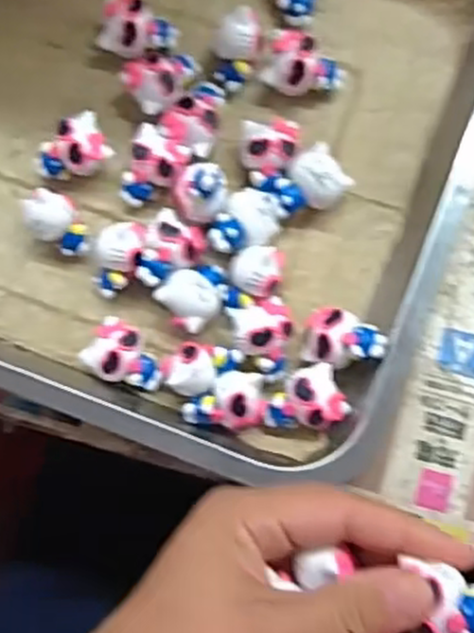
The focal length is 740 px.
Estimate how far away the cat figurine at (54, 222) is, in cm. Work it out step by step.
Endpoints: (33, 189), (74, 257)
True size ≈ 3.6 cm
Size in pixels = √((74 − 33)² + (257 − 189)²) = 79 px
Distance = focal length × true size ÷ size in pixels = 740 × 3.6 ÷ 79 = 33.7 cm
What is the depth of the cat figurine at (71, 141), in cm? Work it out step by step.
Endpoints: (38, 151), (113, 151)
True size ≈ 3.5 cm
Size in pixels = 113 − 38 = 75 px
Distance = focal length × true size ÷ size in pixels = 740 × 3.5 ÷ 75 = 34.5 cm
